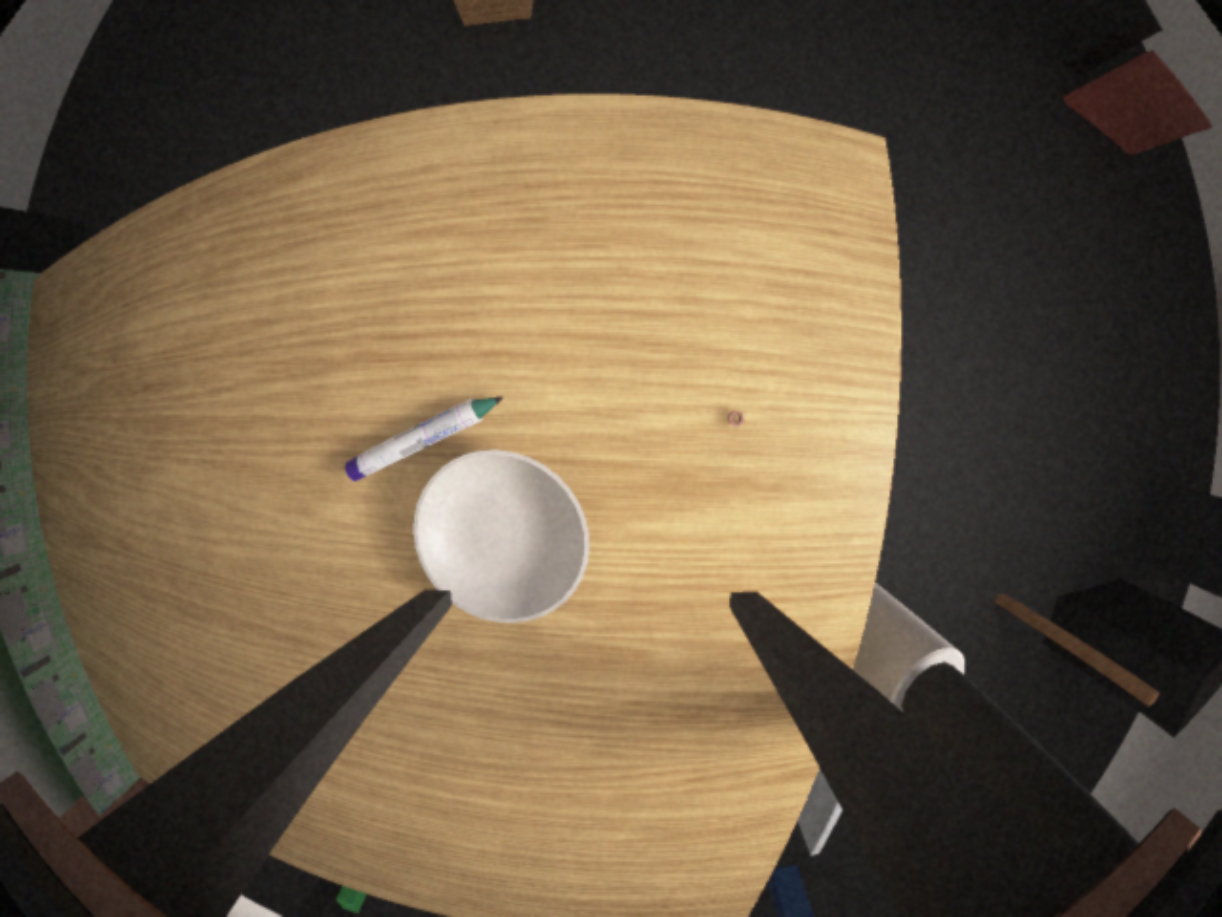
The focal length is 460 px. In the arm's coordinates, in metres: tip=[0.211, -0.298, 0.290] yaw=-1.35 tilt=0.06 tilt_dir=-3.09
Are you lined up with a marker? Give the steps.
Marker: pixel (419, 436)
Going straight down, the gripper lands at: (605, 466)
Gap right in the picture ~ -0.123 m
Gap up in the picture ~ 0.022 m
Picture right, in the arm's axes = (cos(yaw), sin(yaw)) = (cos(-1.35), sin(-1.35)) = (0.219, -0.976)
Picture up, in the arm's axes = (-sin(yaw), cos(yaw)) = (0.976, 0.219)
Move = gap right * picture right + gap up * picture up = -0.123 * (0.219, -0.976) + 0.022 * (0.976, 0.219) = (-0.005, 0.125) m
Target = tip + move = (0.211, -0.298) + (-0.005, 0.125) = (0.206, -0.173) m
Length of the move = sqrt((-0.005)**2 + 0.125**2) = 0.125 m
Lined up (within 0.02 m)? 0.125 >= 0.02, so no
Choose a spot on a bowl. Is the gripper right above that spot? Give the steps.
Bowl: pixel (501, 535)
Going straight down, the gripper lands at: (605, 466)
Gap right in the picture ~ -0.072 m
Gap up in the picture ~ -0.048 m
Picture right, in the arm's axes = (cos(yaw), sin(yaw)) = (cos(-1.35), sin(-1.35)) = (0.219, -0.976)
Picture up, in the arm's axes = (-sin(yaw), cos(yaw)) = (0.976, 0.219)
Move = gap right * picture right + gap up * picture up = -0.072 * (0.219, -0.976) + (-0.048) * (0.976, 0.219) = (-0.063, 0.060) m
Target = tip + move = (0.211, -0.298) + (-0.063, 0.060) = (0.148, -0.238) m
Length of the move = sqrt((-0.063)**2 + 0.060**2) = 0.087 m
Lined up (within 0.02 m)? 0.087 >= 0.02, so no
